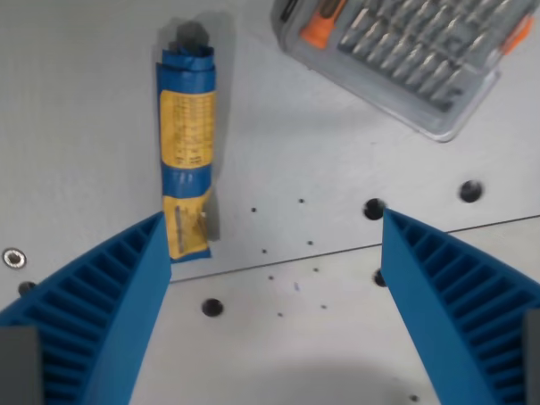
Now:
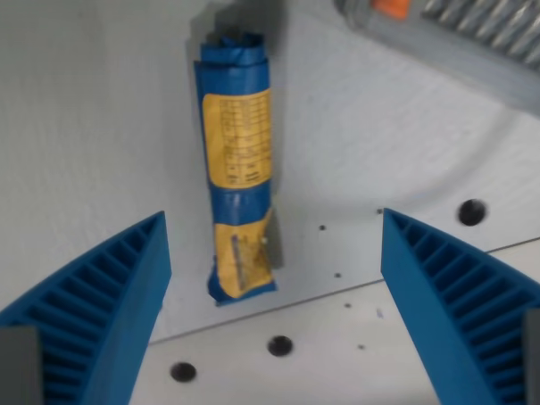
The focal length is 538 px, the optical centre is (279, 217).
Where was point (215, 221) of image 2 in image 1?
[163, 193]
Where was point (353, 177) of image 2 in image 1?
[281, 170]
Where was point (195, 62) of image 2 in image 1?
[157, 64]
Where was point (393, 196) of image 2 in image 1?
[312, 189]
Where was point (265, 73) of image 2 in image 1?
[212, 78]
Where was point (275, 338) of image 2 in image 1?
[208, 300]
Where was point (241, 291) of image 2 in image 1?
[180, 254]
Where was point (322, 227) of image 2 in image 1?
[254, 210]
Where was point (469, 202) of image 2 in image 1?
[375, 200]
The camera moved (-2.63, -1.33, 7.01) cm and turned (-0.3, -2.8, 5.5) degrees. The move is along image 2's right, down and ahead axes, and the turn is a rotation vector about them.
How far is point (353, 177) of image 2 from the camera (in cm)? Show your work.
In image 1: (281, 170)
Lens distortion: small
With the camera's turn undone = (281, 170) rotated by (0.3, 2.8, -5.5) degrees = (303, 166)
Shift in x = 303 - 353 = -50 px
Pixels from centre = 303 - 279 = 24 px
Depth = (focal length * move right - pixels from centre * move ahead) / shift = (538 * (-2.63) - 24 * 7.01) / (-50) = (-1414.94 - 168.24) / (-50) = -1583.18 / (-50) = 31.7 cm
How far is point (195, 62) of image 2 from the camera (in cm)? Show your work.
In image 1: (157, 64)
Lens distortion: small
With the camera's turn undone = (157, 64) rotated by (0.3, 2.8, -5.5) degrees = (170, 74)
Shift in x = 170 - 195 = -25 px
Pixels from centre = 170 - 279 = -109 px
Depth = (focal length * move right - pixels from centre * move ahead) / shift = (538 * (-2.63) - (-109) * 7.01) / (-25) = (-1414.94 - (-764.09)) / (-25) = -650.85 / (-25) = 26.0 cm
